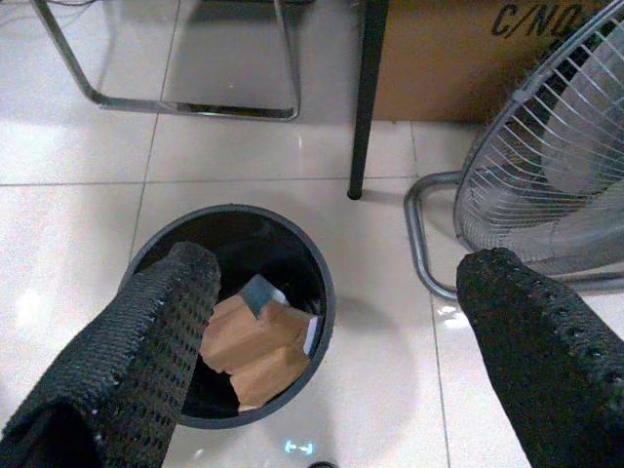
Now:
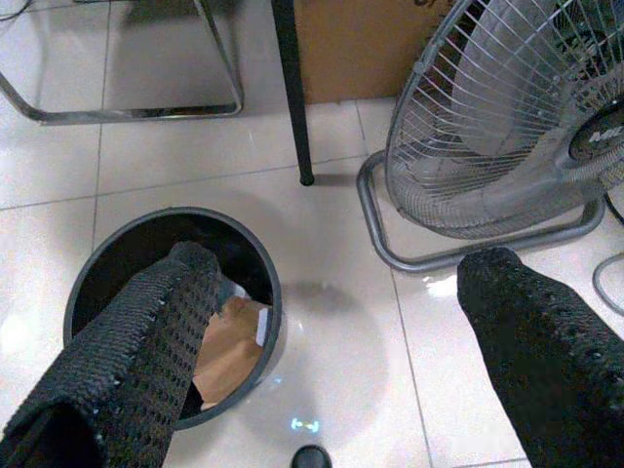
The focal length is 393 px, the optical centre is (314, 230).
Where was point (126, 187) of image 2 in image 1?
[174, 178]
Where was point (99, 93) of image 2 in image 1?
[160, 84]
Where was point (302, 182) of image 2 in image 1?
[349, 196]
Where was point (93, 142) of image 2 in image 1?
[147, 131]
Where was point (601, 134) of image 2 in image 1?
out of view
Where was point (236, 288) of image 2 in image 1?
[275, 292]
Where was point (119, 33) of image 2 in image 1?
[185, 29]
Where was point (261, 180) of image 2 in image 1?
[308, 188]
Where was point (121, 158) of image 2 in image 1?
[172, 149]
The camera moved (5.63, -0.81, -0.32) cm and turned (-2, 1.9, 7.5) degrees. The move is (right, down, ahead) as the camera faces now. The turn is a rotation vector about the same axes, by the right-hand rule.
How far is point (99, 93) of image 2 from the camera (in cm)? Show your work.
In image 1: (160, 84)
Lens distortion: small
Without the rotation = (160, 84) rotated by (2, -1.9, -7.5) degrees = (123, 89)
Disparity in x = 123 − 99 = 24 px
Pixels from centre = 123 − 314 = -191 px
Depth = (focal length × move right − pixels from centre × move ahead) ÷ disparity = (393 × 5.63 − (-191) × (-0.32)) ÷ 24 = (2212.59 − 61.12) ÷ 24 = 2151.47 ÷ 24 = 89.6 cm
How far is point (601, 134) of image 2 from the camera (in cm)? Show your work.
In image 1: out of view, so can't triangulate
Estimated depth ≈ 40.4 cm
